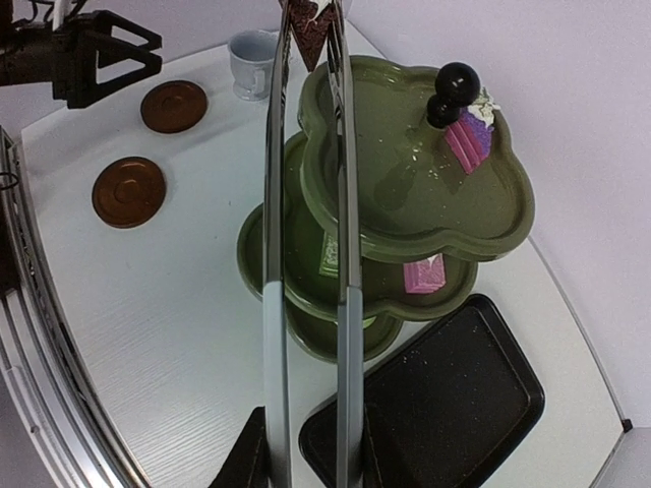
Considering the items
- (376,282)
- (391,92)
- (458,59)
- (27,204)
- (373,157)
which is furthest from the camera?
(458,59)

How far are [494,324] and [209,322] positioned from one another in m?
0.409

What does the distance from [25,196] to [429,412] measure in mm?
667

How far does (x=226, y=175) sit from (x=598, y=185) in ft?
1.865

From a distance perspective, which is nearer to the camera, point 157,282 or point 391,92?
point 391,92

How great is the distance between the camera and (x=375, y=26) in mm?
649

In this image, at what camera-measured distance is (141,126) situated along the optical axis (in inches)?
18.94

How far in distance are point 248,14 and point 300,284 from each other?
539mm

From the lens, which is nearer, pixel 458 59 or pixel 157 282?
pixel 157 282

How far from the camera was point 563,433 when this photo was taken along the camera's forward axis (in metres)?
0.446

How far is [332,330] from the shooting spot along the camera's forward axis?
16.84 inches

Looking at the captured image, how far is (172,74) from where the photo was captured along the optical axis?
1.738 ft

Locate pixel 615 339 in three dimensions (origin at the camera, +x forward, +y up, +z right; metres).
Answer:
(0.470, -0.175, 0.553)

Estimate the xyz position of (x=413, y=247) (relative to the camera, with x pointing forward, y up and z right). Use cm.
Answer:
(20.5, -0.2, 5.7)

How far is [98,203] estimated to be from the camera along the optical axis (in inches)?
16.32

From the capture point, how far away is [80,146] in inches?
17.61

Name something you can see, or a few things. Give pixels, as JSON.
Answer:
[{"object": "cake", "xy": [305, 21]}]

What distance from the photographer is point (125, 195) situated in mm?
431
